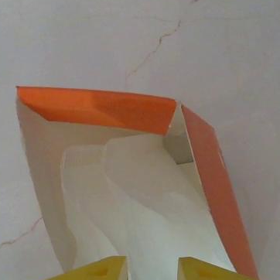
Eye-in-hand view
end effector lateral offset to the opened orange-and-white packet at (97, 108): left by 17 mm
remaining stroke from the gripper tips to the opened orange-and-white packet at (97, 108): 20 mm
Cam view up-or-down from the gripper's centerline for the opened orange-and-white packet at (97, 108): up
